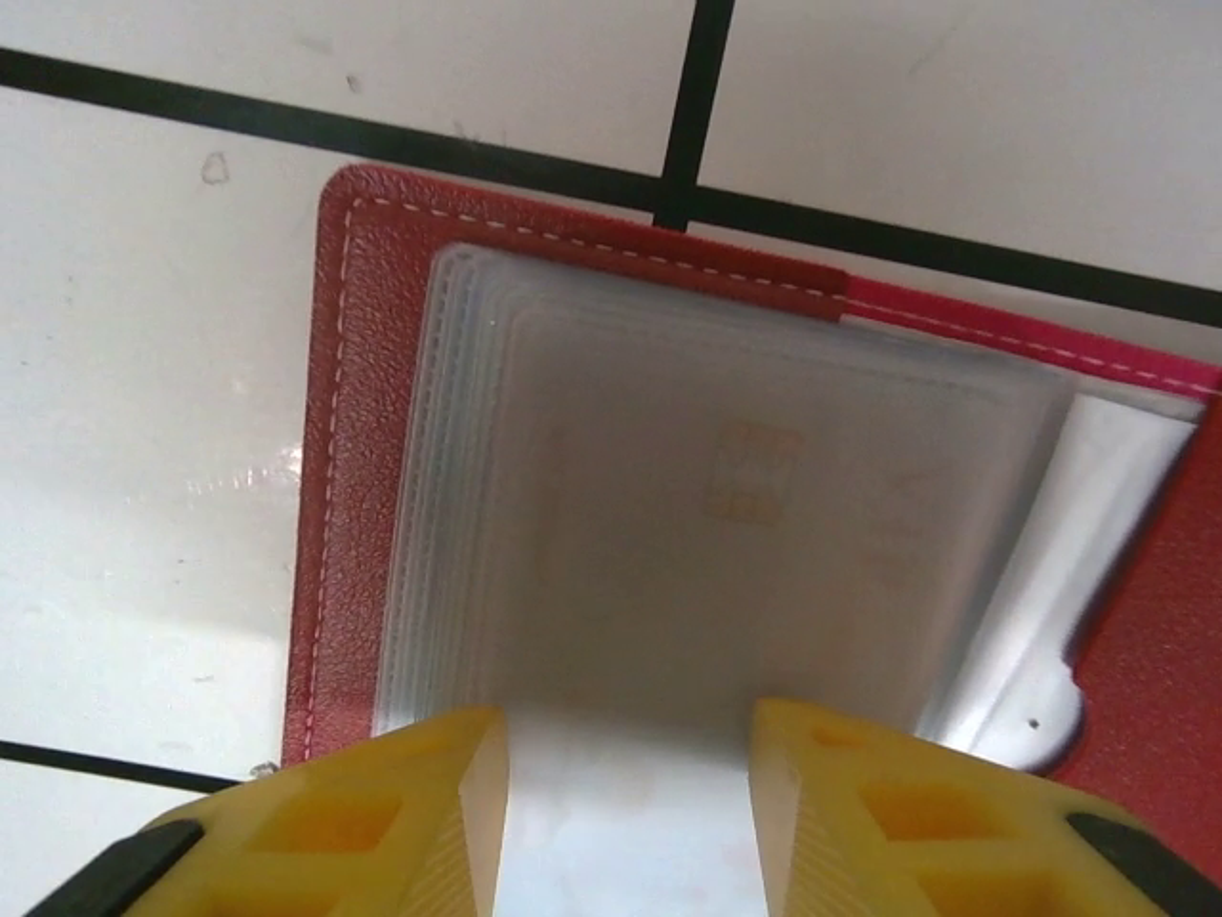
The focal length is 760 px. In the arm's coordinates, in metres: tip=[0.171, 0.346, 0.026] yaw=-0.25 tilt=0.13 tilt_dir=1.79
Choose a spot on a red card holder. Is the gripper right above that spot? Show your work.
Red card holder: at (1148, 753)
Going straight down, the gripper lands at: (628, 723)
Offset right in the picture ~ 0.070 m
Offset up in the picture ~ -0.009 m
Picture right, in the arm's axes = (cos(yaw), sin(yaw)) = (cos(-0.25), sin(-0.25)) = (0.969, -0.247)
Picture up, in the arm's axes = (-sin(yaw), cos(yaw)) = (0.247, 0.969)
Move = offset right * picture right + offset up * picture up = 0.070 * (0.969, -0.247) + (-0.009) * (0.247, 0.969) = (0.066, -0.026) m
Target = tip + move = (0.171, 0.346) + (0.066, -0.026) = (0.237, 0.320) m
Length of the move = sqrt(0.066**2 + (-0.026)**2) = 0.071 m
Lined up (within 0.02 m)? 0.071 >= 0.02, so no
